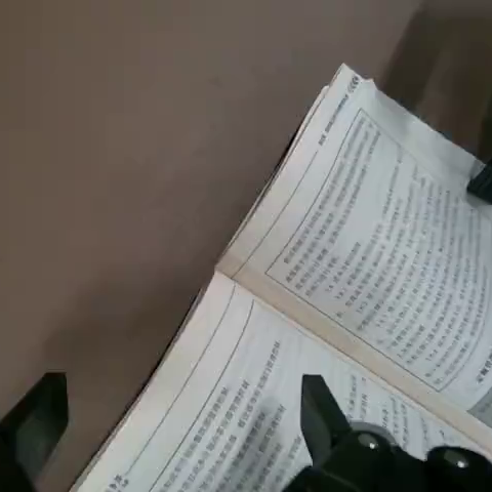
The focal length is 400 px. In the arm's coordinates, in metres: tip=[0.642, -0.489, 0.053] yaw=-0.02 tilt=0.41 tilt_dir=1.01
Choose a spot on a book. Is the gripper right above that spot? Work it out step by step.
Book: pixel (366, 276)
Going straight down, the gripper lands at: (182, 377)
Offset right in the image ≈ 0.097 m
Offset up in the image ≈ 0.048 m
Image right, in the arm's axes = (cos(yaw), sin(yaw)) = (cos(-0.02), sin(-0.02)) = (1.000, -0.020)
Image up, in the arm's axes = (-sin(yaw), cos(yaw)) = (0.020, 1.000)
Move = offset right × image right + offset up × image up = 0.097 × (1.000, -0.020) + 0.048 × (0.020, 1.000) = (0.098, 0.046) m
Goal = tip + move = (0.642, -0.489) + (0.098, 0.046) = (0.740, -0.443) m
Distance to move = √(0.098² + 0.046²) = 0.108 m
Lined up (within 0.02 m)? 0.108 ≥ 0.02, so no
